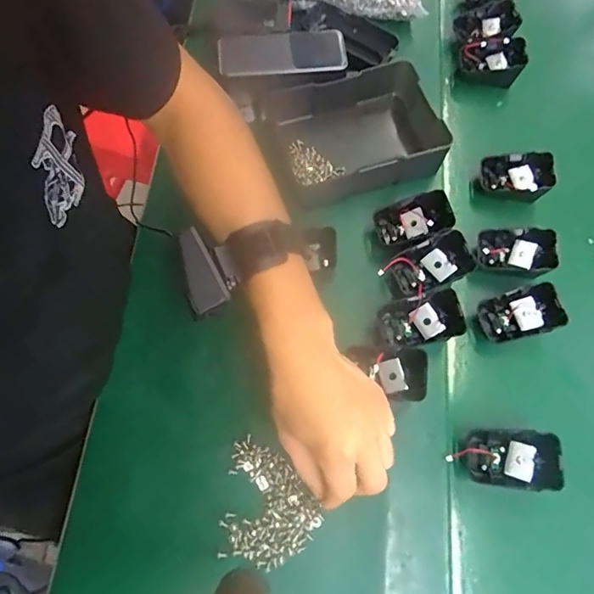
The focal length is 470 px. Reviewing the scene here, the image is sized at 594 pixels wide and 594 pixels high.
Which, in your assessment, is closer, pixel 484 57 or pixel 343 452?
pixel 343 452

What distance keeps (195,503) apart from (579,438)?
0.355 metres

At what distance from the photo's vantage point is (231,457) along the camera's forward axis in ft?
1.276

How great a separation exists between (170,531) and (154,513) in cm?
1.8

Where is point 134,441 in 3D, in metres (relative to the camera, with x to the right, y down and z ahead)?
(-0.135, 0.120, 0.394)

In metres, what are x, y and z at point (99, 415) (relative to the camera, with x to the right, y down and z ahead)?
(-0.167, 0.100, 0.401)

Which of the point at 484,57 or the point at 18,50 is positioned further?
the point at 484,57

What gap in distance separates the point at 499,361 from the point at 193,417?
11.25 inches

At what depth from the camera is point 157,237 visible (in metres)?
0.445

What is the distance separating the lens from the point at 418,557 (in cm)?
37.0

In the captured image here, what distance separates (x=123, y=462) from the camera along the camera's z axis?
15.32 inches

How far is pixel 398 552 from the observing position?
1.231 feet

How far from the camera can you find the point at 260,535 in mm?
367

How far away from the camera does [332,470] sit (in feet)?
1.064

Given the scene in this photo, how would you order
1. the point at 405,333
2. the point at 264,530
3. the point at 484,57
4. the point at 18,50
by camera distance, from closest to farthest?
the point at 18,50 → the point at 264,530 → the point at 405,333 → the point at 484,57

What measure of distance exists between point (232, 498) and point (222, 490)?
1.0cm

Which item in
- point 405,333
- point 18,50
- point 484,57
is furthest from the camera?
point 484,57

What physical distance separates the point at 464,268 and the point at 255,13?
1.139 ft

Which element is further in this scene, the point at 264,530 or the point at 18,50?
the point at 264,530

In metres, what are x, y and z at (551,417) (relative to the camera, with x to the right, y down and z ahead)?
(0.242, 0.115, 0.452)

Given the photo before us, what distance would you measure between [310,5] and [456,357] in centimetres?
42.2

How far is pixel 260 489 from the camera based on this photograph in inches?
14.93

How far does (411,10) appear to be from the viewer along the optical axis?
538 millimetres
